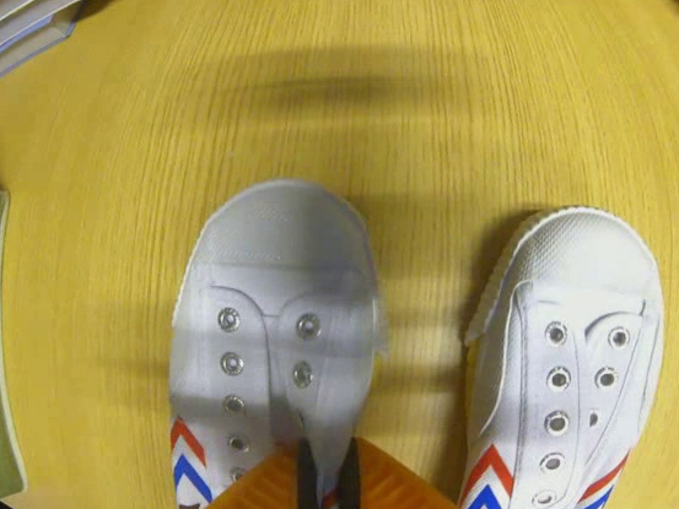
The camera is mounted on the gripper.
what is distance between point <44, 135> and the round wooden table @ <470, 74>
(Unit: centimetres) No need to be exact. Number only.
30
what is distance between point <392, 242> and point <623, 332>
(Unit: centimetres) No need to be exact. Number only.
11
what is distance between point <165, 350> and point <612, 313>
(Unit: centimetres) No need to be exact. Number only.
21
what is distance between point <431, 297> and point <400, 361>
(Unit: centimetres) No need to be exact. Number only.
4
Give me the range from the camera to the round wooden table @ <470, 74>. (Unit: centimetres) No need to be exact. Number only.
19
Where along the depth axis is point <623, 332>, counting from the camera? (Unit: centimetres) No need to be exact. Number only.
13
Under 33 centimetres from the camera, point <392, 242>? Yes or no?
Yes
40 centimetres: is point <44, 135> farther than that from the camera? Yes or no?
No
